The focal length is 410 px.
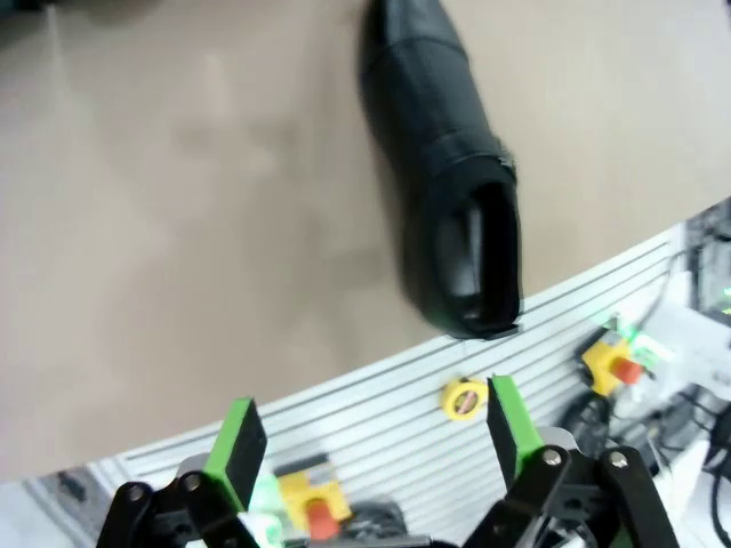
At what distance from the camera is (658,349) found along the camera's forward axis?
590mm

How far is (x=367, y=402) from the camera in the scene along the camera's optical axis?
51.8 centimetres

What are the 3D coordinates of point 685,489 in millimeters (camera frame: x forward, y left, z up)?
(783, -868, -573)

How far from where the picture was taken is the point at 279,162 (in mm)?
278

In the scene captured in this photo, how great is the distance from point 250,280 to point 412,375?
30.1 cm

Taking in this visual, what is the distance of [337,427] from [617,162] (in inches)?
18.21

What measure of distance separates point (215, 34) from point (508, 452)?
0.974 feet

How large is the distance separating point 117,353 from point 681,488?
1235 mm

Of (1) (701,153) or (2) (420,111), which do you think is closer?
(2) (420,111)

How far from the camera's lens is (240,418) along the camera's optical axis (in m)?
0.129

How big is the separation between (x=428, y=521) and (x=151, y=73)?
0.727 metres

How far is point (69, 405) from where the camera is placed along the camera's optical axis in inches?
10.52

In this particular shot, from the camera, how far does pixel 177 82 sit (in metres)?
0.241

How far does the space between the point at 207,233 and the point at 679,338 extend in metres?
0.713

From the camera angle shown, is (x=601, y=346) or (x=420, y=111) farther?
(x=601, y=346)

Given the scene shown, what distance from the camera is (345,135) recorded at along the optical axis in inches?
11.34

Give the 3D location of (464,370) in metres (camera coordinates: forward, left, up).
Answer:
(0.552, -0.132, -0.125)

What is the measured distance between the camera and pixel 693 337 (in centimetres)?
53.6

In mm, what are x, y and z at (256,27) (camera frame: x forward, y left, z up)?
(247, 79, 178)

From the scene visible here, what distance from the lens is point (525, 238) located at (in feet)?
1.177

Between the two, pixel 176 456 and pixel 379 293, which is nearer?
pixel 379 293

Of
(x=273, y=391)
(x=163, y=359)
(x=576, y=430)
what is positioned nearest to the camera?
(x=163, y=359)

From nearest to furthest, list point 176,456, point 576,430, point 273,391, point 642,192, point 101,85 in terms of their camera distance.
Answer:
1. point 101,85
2. point 273,391
3. point 642,192
4. point 176,456
5. point 576,430
